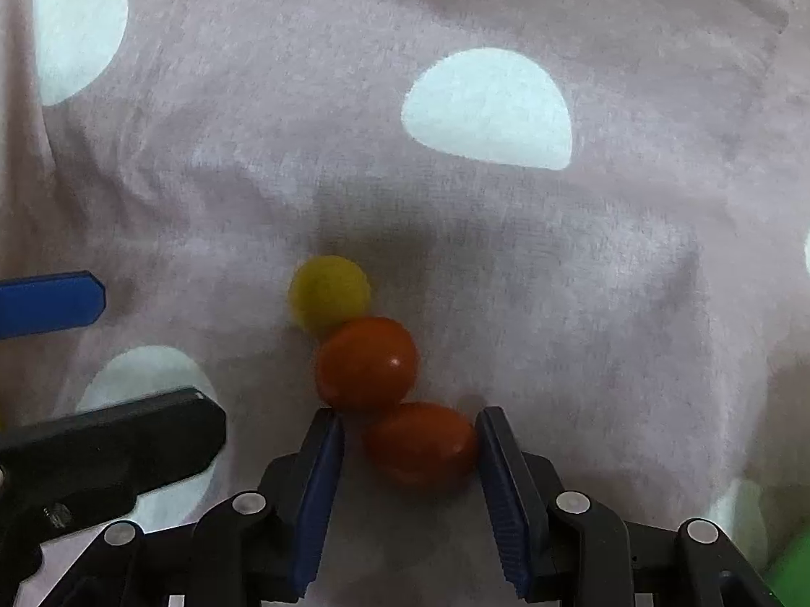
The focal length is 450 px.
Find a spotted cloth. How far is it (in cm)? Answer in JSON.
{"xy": [629, 98], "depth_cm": 15.8}
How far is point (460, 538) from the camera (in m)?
0.109
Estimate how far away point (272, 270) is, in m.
0.155
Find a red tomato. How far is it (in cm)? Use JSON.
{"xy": [368, 362], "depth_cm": 11.6}
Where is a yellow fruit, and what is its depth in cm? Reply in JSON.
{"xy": [329, 294], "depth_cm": 13.1}
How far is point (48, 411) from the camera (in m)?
0.131
